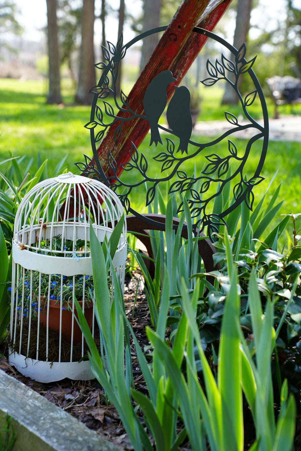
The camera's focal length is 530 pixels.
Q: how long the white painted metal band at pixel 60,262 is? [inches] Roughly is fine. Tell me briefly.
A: About 8 in, I think.
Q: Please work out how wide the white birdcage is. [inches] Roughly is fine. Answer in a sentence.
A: I'd estimate 9 in.
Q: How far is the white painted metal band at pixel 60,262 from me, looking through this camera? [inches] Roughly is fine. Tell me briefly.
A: Looks like 39 in.
